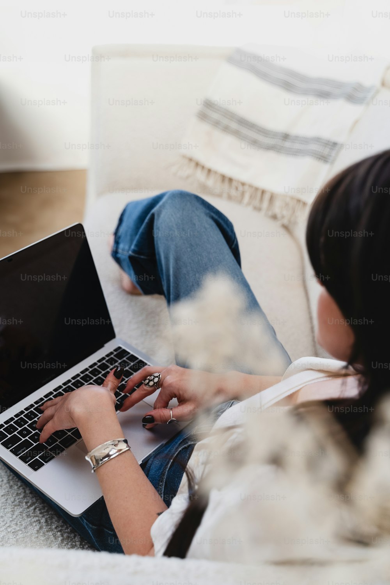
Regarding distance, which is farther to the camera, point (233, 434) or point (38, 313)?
point (38, 313)

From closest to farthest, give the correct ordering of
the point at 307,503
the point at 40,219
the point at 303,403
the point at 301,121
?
the point at 307,503 → the point at 303,403 → the point at 301,121 → the point at 40,219

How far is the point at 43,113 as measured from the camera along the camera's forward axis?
188 centimetres

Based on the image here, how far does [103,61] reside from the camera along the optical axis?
4.27ft

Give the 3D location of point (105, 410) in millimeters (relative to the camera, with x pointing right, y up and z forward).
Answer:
(-126, -166, 646)

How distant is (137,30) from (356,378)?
165cm

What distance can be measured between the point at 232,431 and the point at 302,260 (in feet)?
2.20

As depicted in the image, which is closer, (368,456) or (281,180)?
(368,456)

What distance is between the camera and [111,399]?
67cm

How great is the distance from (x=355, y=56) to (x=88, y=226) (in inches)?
33.9

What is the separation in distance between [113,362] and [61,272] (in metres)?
0.20

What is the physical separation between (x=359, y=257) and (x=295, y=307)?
619mm

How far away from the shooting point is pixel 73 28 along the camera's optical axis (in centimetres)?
170

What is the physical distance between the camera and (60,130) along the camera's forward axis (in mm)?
1943

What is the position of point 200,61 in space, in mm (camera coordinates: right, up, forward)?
(16, 665, 1323)

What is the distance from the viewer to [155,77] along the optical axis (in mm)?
1290

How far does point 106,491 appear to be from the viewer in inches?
23.1

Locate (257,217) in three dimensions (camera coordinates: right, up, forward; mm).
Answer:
(172, 206, 1266)

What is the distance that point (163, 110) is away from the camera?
51.2 inches

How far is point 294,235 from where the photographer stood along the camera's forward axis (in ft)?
4.08

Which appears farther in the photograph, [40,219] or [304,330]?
[40,219]

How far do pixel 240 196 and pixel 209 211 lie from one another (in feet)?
1.21

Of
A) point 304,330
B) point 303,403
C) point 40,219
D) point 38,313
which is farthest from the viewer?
point 40,219
